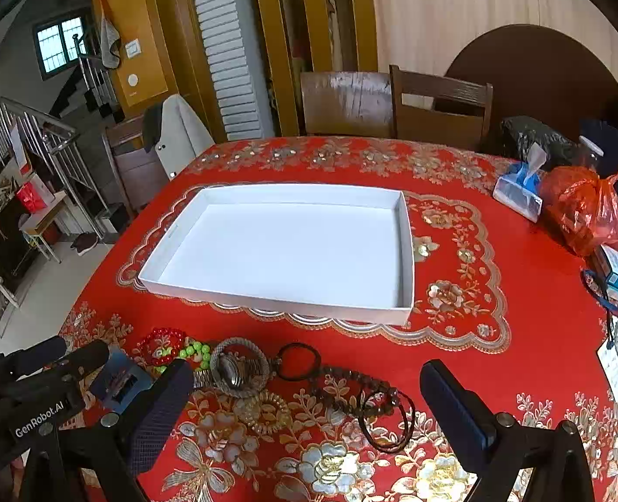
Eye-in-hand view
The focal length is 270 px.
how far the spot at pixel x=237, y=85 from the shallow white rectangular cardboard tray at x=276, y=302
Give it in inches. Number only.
43.5
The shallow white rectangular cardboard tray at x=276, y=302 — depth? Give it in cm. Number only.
26.9
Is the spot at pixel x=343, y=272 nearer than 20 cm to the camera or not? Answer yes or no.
No
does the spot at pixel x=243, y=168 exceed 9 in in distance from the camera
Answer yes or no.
Yes
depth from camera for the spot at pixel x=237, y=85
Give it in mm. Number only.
991
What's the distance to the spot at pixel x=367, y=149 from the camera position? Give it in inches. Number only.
22.6
